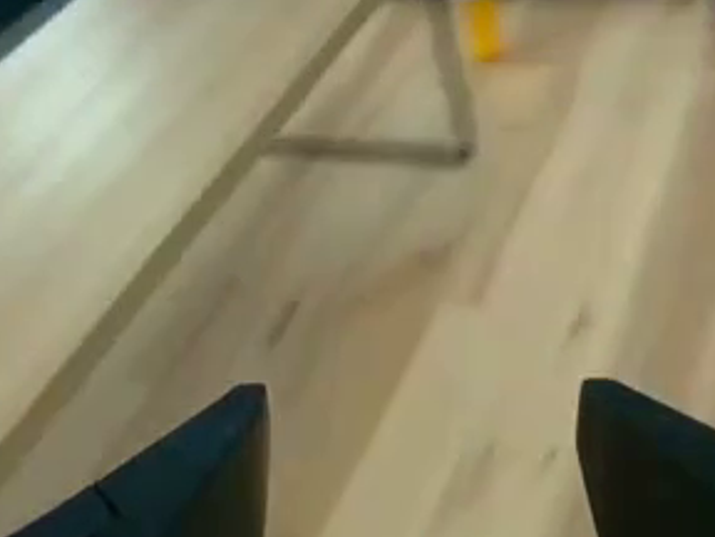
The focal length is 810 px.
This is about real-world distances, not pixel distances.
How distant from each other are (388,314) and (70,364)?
0.211m

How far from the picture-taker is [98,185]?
12.37 inches

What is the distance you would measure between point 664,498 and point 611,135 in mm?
434

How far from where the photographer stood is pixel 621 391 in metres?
0.101

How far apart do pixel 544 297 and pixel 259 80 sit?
18.0cm

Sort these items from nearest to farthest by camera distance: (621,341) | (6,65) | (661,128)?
(621,341) < (6,65) < (661,128)

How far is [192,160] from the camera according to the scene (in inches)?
12.15

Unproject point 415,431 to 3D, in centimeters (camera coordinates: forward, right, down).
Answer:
(37.3, 2.7, 7.5)

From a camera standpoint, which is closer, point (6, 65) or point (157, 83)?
point (157, 83)

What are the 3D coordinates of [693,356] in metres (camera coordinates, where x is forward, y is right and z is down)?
(0.362, 0.151, 0.040)

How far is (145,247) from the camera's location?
0.910ft

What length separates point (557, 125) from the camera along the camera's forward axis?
50.8 cm

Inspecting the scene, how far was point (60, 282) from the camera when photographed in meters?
0.276

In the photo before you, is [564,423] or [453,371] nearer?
[564,423]

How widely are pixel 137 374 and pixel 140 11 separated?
0.197m

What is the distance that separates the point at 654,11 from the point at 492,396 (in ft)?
1.125

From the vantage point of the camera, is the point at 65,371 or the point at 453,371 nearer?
the point at 65,371

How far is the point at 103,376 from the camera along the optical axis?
45.3 cm

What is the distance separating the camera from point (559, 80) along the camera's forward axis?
54.0 cm

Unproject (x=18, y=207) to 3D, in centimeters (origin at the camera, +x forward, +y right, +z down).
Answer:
(31.8, -13.5, -2.4)

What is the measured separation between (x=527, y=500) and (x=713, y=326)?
12.2cm

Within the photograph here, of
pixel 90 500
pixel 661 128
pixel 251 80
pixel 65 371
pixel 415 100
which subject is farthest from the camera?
pixel 415 100

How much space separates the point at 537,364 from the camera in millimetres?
382
